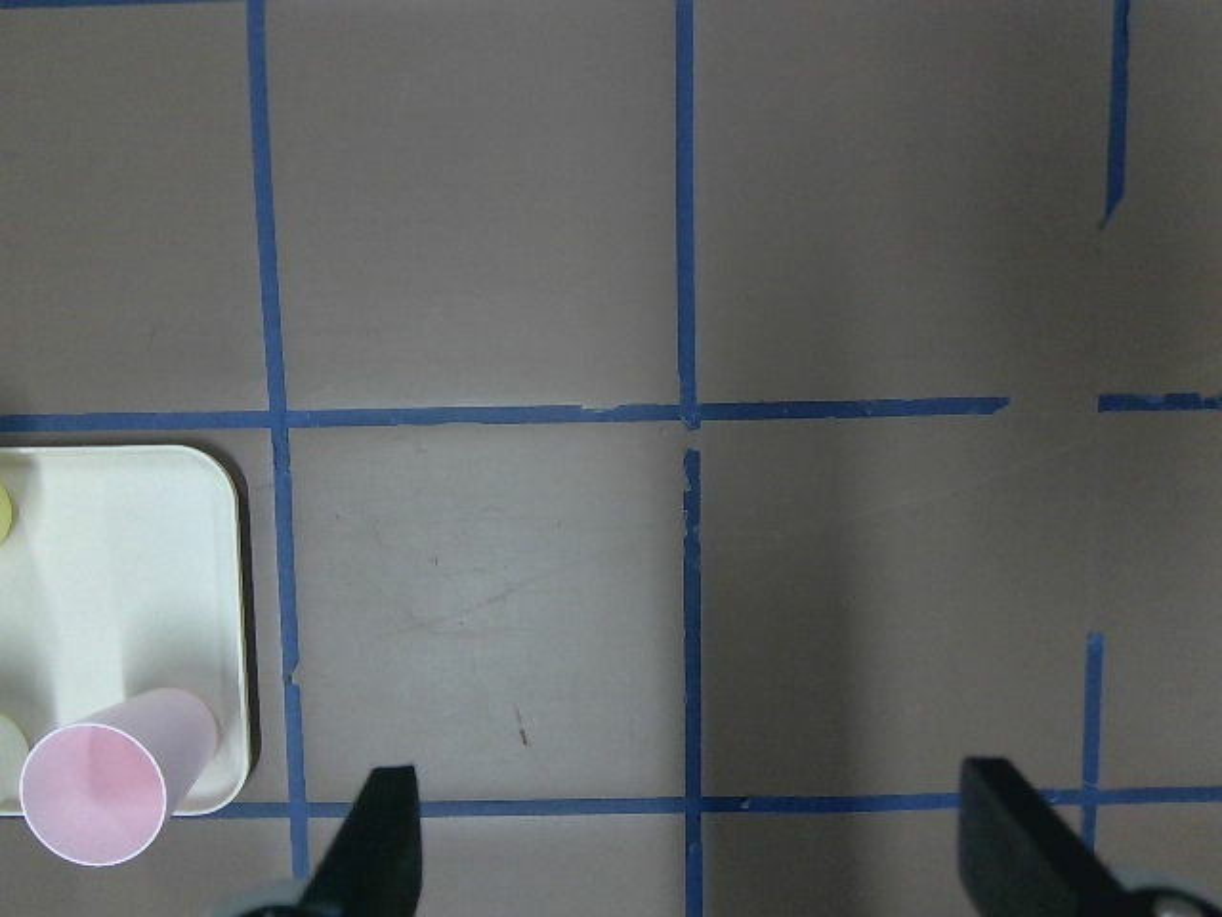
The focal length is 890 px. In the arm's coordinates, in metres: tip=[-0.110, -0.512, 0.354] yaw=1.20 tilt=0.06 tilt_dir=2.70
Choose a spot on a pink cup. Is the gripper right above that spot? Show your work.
Pink cup: pixel (104, 778)
Where the gripper would land: (640, 525)
Error right in the image: about -0.289 m
Error up in the image: about -0.123 m
Image right, in the arm's axes = (cos(yaw), sin(yaw)) = (cos(1.20), sin(1.20)) = (0.362, 0.932)
Image up, in the arm's axes = (-sin(yaw), cos(yaw)) = (-0.932, 0.362)
Move = error right * image right + error up * image up = -0.289 * (0.362, 0.932) + (-0.123) * (-0.932, 0.362) = (0.010, -0.314) m
New position = tip + move = (-0.110, -0.512) + (0.010, -0.314) = (-0.100, -0.826) m
Length of the move = sqrt(0.010^2 + (-0.314)^2) = 0.314 m
Lined up (within 0.02 m)? 0.314 >= 0.02, so no
